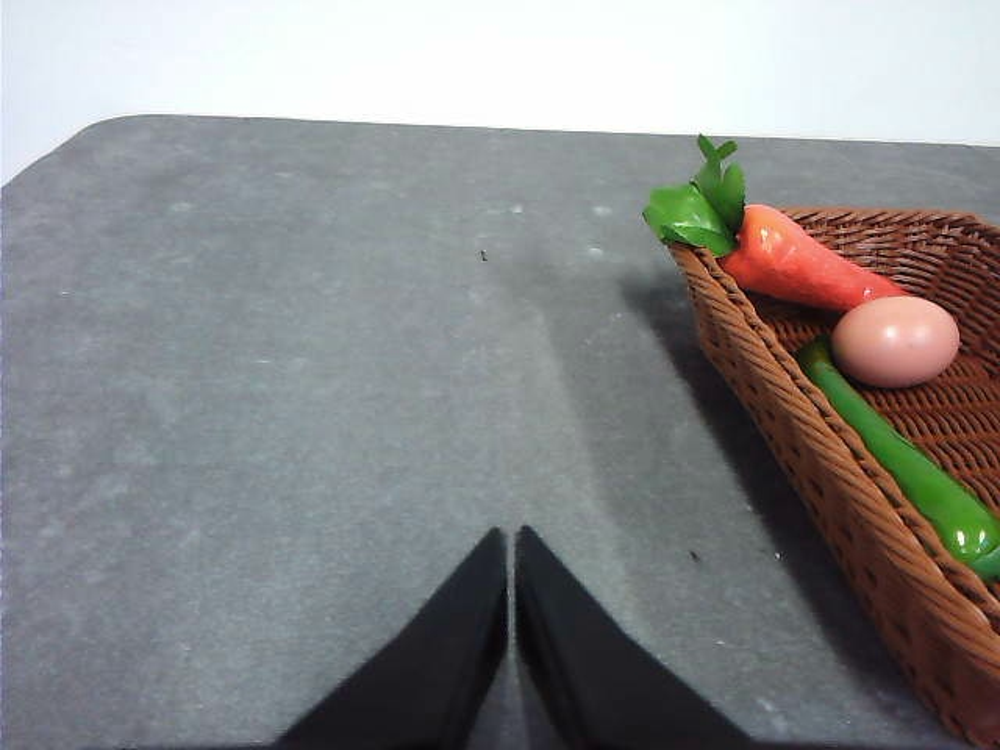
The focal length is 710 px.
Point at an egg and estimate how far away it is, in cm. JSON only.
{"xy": [894, 342], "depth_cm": 33.3}
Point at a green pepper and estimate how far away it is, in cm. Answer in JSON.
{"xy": [963, 522], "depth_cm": 23.3}
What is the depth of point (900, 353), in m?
0.33
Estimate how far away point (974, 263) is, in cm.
40.6
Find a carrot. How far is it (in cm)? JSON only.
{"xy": [761, 249], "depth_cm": 36.3}
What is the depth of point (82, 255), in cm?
44.9
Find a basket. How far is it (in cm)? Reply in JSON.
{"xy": [935, 616], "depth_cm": 18.0}
